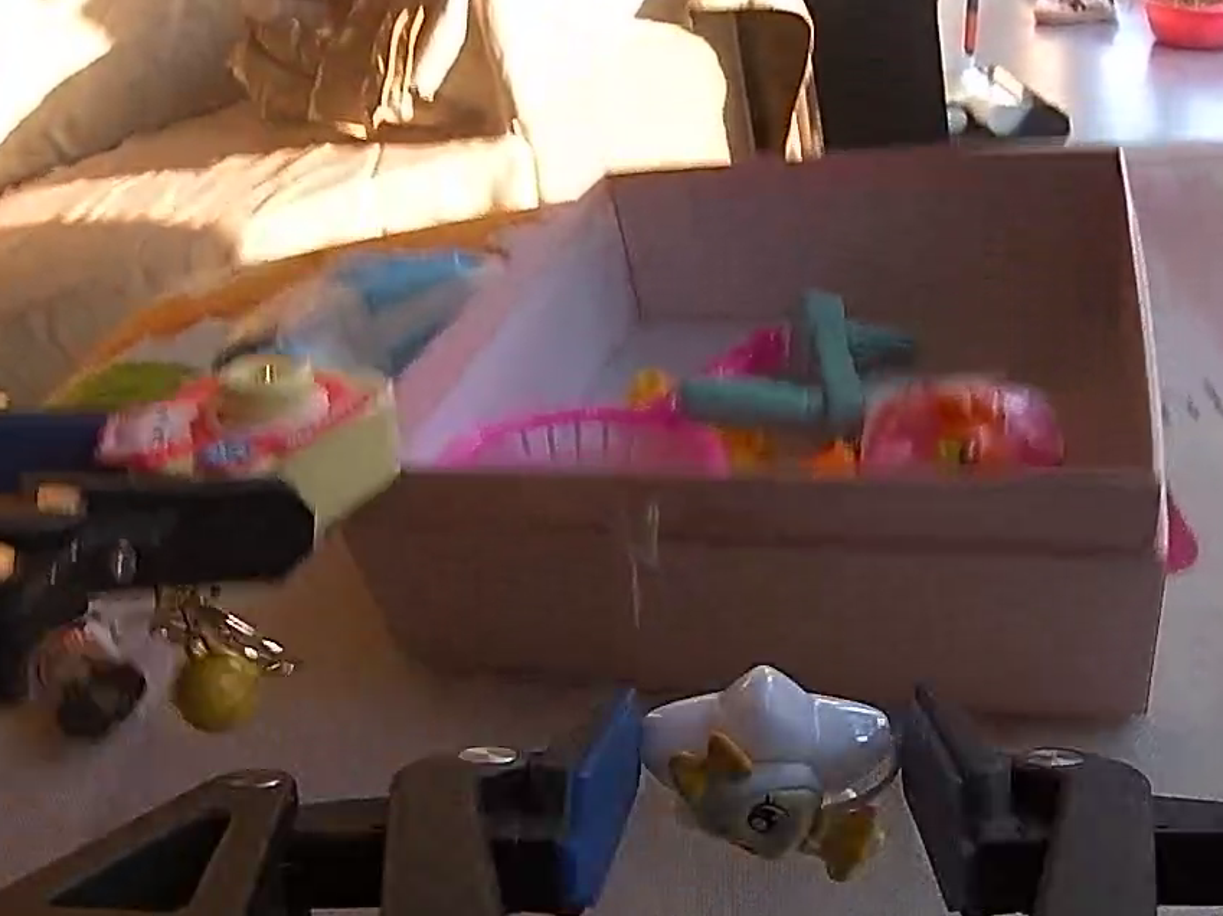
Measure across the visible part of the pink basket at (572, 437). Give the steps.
Physical span ≈ 7.7 cm
Edges: (466, 436), (723, 444)
Apparent span = √((723 - 466)² + (444 - 436)²) = 257 px
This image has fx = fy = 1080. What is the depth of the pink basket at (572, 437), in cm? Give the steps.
Distance from the camera = focal length · physical span / apparent span = 1080 · 7.7 / 257 = 32.4 cm
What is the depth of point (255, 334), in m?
0.404
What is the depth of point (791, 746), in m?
0.123
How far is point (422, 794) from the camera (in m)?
0.087
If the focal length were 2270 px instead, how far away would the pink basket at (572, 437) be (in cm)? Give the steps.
Distance from the camera = focal length · physical span / apparent span = 2270 · 7.7 / 257 = 68.0 cm
